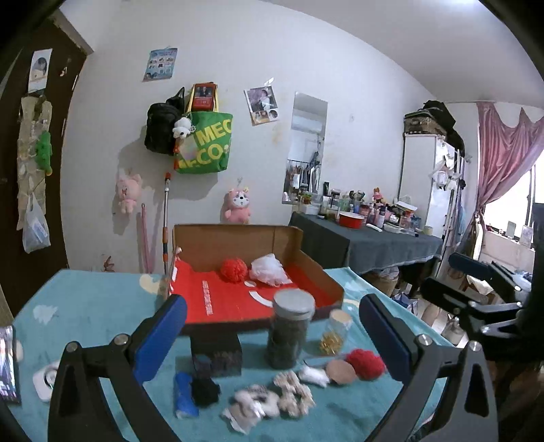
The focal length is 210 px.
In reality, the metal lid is 5.6 centimeters wide.
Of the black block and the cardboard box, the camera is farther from the cardboard box.
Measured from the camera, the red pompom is 52.1 centimeters away.
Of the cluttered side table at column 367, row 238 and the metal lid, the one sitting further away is the cluttered side table.
